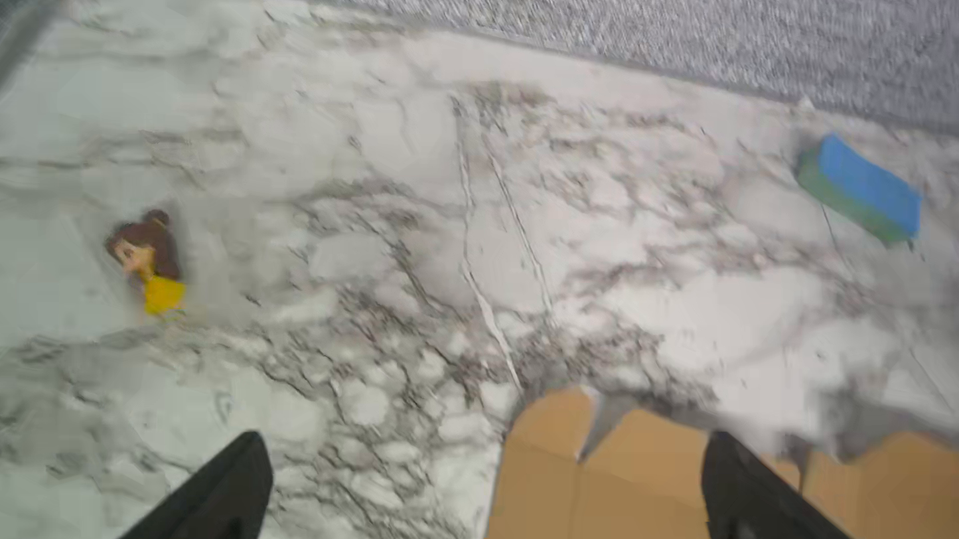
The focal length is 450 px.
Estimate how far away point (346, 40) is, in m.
0.422
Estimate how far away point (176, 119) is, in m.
0.343
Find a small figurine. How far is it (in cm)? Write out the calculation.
Position in the image: (141, 243)
Opposite edges: (133, 223), (174, 309)
Apparent size = √((174 - 133)² + (309 - 223)²) = 95 px
Real size ≈ 5.5 cm
Depth = focal length × real size / apparent size = 450 × 5.5 / 95 = 26.1 cm
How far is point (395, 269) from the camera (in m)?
0.327
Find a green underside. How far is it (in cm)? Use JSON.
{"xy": [810, 177], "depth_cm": 45.5}
